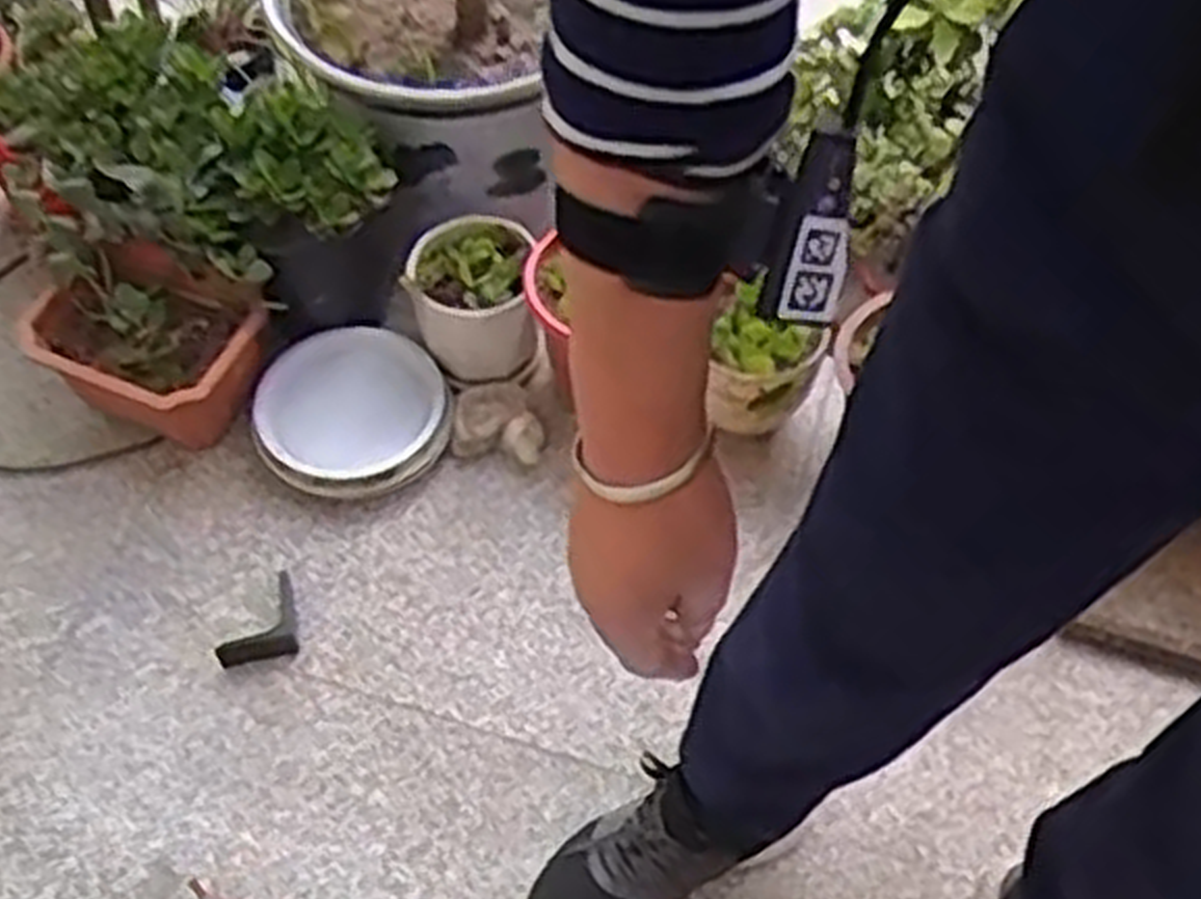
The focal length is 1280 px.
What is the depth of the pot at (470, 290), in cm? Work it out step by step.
Edge pixels: (470, 215), (470, 385)
Physical size ~ 17.4 cm
Apparent size = 385 - 215 = 170 px
Distance = focal length * physical size / apparent size = 1280 * 17.4 / 170 = 131.0 cm
